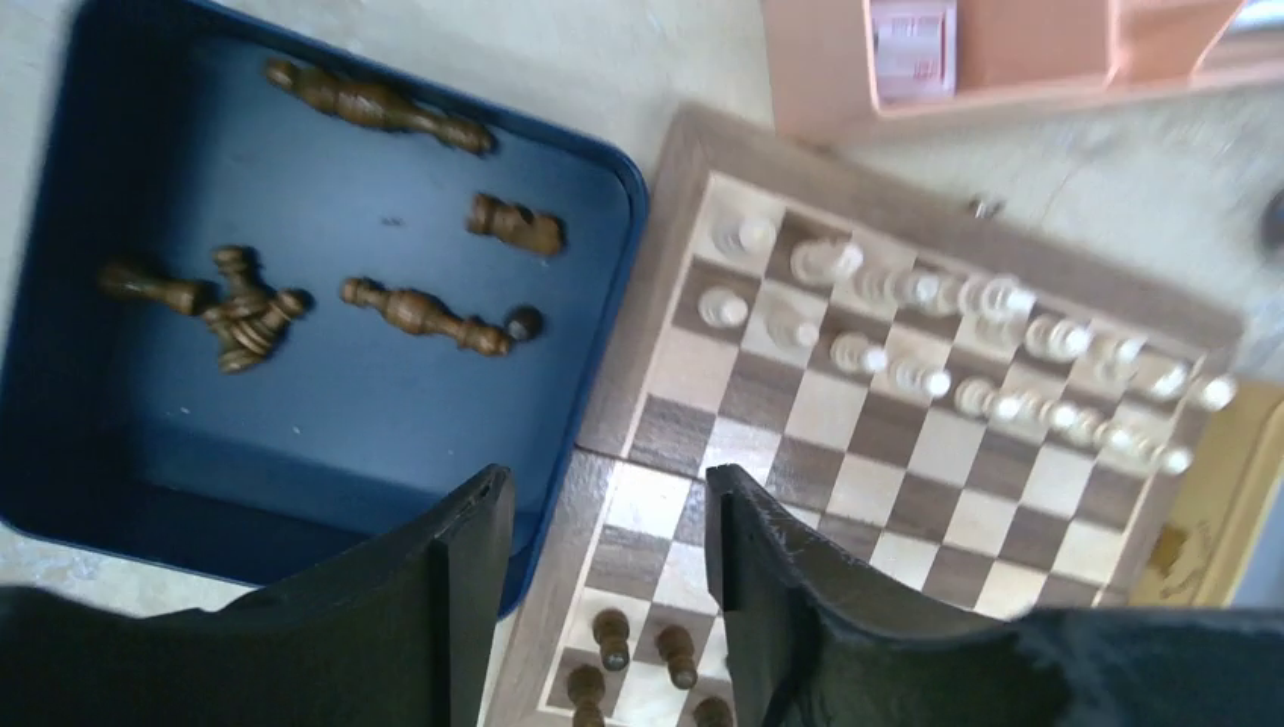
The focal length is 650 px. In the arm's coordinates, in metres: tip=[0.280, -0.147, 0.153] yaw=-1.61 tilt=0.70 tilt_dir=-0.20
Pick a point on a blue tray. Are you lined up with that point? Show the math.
Blue tray: pixel (190, 468)
Where the gripper would land, going straight down: (593, 396)
Gap right in the image: about -0.167 m
Gap up in the image: about -0.036 m
Image right, in the arm's axes = (cos(yaw), sin(yaw)) = (cos(-1.61), sin(-1.61)) = (-0.039, -0.999)
Image up, in the arm's axes = (-sin(yaw), cos(yaw)) = (0.999, -0.039)
Move = gap right * image right + gap up * image up = -0.167 * (-0.039, -0.999) + (-0.036) * (0.999, -0.039) = (-0.029, 0.168) m
Goal = tip + move = (0.280, -0.147) + (-0.029, 0.168) = (0.251, 0.021) m
Length of the move = sqrt((-0.029)^2 + 0.168^2) = 0.170 m
Lined up (within 0.02 m)? 0.170 >= 0.02, so no
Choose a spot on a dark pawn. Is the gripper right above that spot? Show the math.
Dark pawn: pixel (607, 621)
Where the gripper would land, going straight down: (593, 396)
Gap right in the image: about 0.007 m
Gap up in the image: about -0.100 m
Image right, in the arm's axes = (cos(yaw), sin(yaw)) = (cos(-1.61), sin(-1.61)) = (-0.039, -0.999)
Image up, in the arm's axes = (-sin(yaw), cos(yaw)) = (0.999, -0.039)
Move = gap right * image right + gap up * image up = 0.007 * (-0.039, -0.999) + (-0.100) * (0.999, -0.039) = (-0.100, -0.003) m
Goal = tip + move = (0.280, -0.147) + (-0.100, -0.003) = (0.180, -0.150) m
Length of the move = sqrt((-0.100)^2 + (-0.003)^2) = 0.100 m
Lined up (within 0.02 m)? 0.100 >= 0.02, so no
